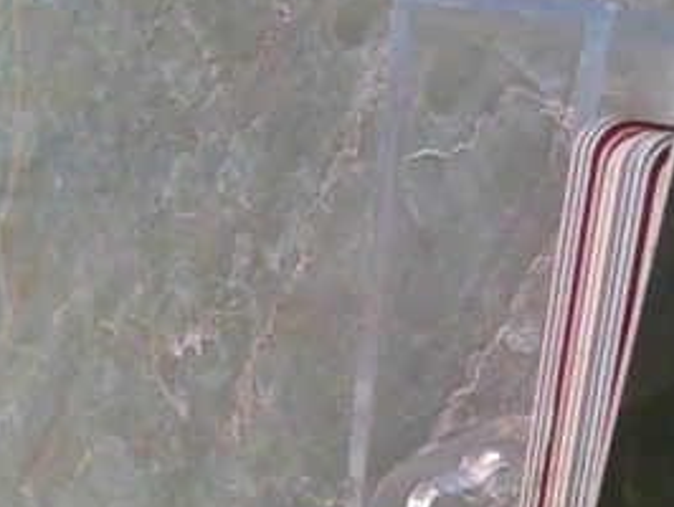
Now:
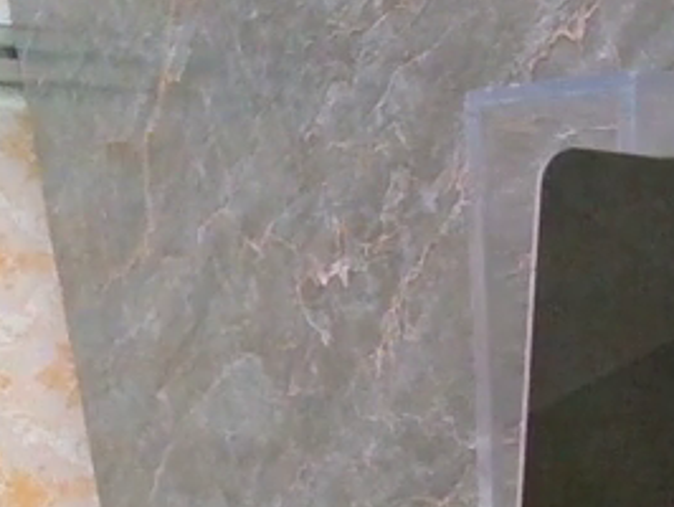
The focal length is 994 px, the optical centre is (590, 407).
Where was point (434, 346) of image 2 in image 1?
[287, 407]
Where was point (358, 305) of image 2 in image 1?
[213, 374]
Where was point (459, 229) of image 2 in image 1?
[303, 287]
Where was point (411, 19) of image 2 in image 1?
[246, 85]
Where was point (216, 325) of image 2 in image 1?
[76, 410]
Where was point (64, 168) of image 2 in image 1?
out of view
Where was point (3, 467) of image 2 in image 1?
out of view
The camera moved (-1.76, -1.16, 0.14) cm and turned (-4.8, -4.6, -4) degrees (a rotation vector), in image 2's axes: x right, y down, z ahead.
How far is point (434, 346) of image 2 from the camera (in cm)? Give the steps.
In image 1: (287, 407)
Lens distortion: small
Corrected for the turn = (287, 407) rotated by (4.8, 4.6, 4) degrees = (375, 306)
Disparity in x = 375 - 434 = -59 px
Pixels from centre = 375 - 590 = -215 px
Depth = (focal length × move right - pixels from centre × move ahead) / disparity = (994 × (-1.76) - (-215) × 0.14) / (-59) = (-1749.44 - (-30.1)) / (-59) = -1719.34 / (-59) = 29.1 cm
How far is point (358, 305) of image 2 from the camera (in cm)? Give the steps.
In image 1: (213, 374)
Lens distortion: small
Corrected for the turn = (213, 374) rotated by (4.8, 4.6, 4) degrees = (305, 269)
Disparity in x = 305 - 358 = -53 px
Pixels from centre = 305 - 590 = -285 px
Depth = (focal length × move right - pixels from centre × move ahead) / disparity = (994 × (-1.76) - (-285) × 0.14) / (-53) = (-1749.44 - (-39.9)) / (-53) = -1709.54 / (-53) = 32.3 cm
